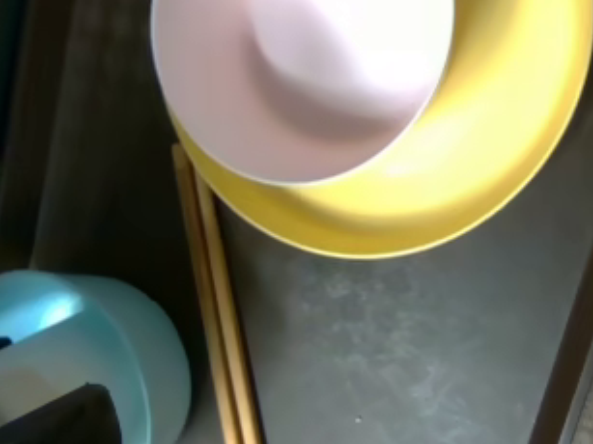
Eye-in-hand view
1. Could you work out the distance between the point at (551,402) and the point at (302,45)? Give it in centimeters.
18.5 centimetres
2. Is it the point at (161,417) or the point at (551,402) that's farther from the camera?
The point at (161,417)
3. Could you tell me how far apart the point at (161,417) and the point at (182,29) really are? Give it in centimeters.
16.5 centimetres
4. Checking: how far is the point at (449,91) from my camera right now? Give it in centimeters.
25.0 centimetres
5. Let me know whether the point at (366,136) is farther from the camera than 10 centimetres.
Yes
6. Estimate the camera's range to the point at (553,55). Give it in centimeters.
22.5 centimetres
7. Can you tell how far the point at (302,45) is from the camera? Give it in centimeters.
27.7 centimetres
8. Say the depth of the point at (182,29). Give it in centimeters.
25.9 centimetres
